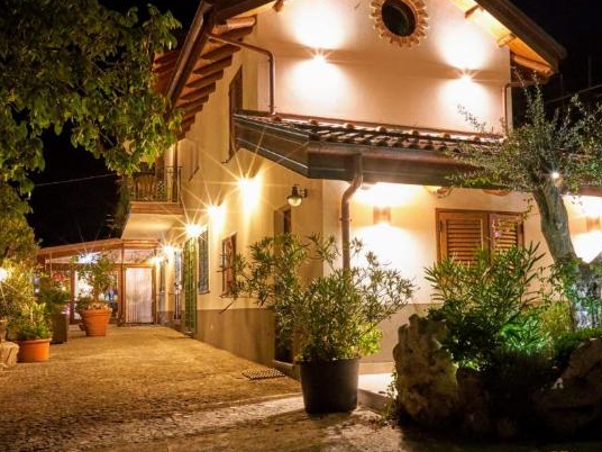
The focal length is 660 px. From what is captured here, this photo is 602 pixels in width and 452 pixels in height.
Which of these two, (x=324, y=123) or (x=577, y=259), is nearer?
(x=577, y=259)

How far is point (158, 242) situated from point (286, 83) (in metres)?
15.9

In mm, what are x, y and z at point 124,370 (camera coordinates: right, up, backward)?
(-3241, -2677, -12444)

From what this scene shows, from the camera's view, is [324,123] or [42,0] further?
[324,123]

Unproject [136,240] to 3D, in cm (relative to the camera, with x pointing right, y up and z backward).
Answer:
(-646, -58, -2681)

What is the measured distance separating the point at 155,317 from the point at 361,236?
69.1 ft

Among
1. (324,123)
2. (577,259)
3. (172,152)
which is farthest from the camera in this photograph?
(172,152)

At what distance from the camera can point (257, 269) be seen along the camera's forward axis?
8477 millimetres

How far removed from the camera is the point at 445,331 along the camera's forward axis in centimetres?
633

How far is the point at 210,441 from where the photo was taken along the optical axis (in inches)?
254

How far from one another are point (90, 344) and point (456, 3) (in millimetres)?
13076

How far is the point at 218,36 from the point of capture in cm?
1239

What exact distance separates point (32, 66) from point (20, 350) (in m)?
10.2

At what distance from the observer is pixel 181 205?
2025cm

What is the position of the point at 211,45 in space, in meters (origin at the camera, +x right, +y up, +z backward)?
(-1.72, 3.54, -13.31)

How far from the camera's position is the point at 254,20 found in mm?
12596

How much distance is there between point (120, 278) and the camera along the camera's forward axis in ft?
98.9

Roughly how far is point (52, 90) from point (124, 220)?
15.7m

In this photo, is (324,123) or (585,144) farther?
(324,123)

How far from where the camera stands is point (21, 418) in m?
8.20

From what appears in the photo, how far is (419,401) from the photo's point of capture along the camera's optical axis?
6.36 m

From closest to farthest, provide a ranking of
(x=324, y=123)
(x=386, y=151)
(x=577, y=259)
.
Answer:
1. (x=577, y=259)
2. (x=386, y=151)
3. (x=324, y=123)

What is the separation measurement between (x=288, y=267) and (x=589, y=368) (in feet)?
12.7
